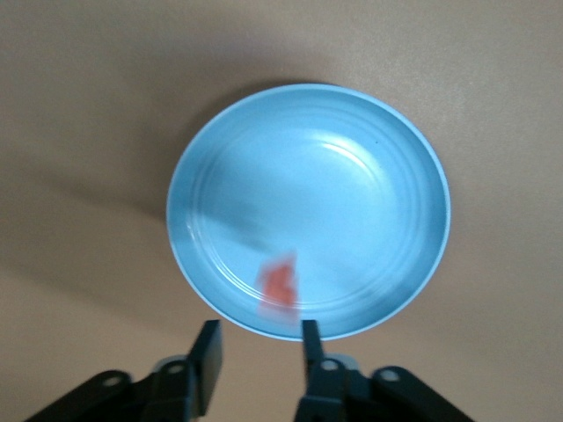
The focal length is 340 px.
lens-to-red letter @ (x=279, y=286) distance: 277 mm.
lens-to-point at (x=23, y=218) distance: 273 mm.
lens-to-point at (x=202, y=230) distance: 257 mm.
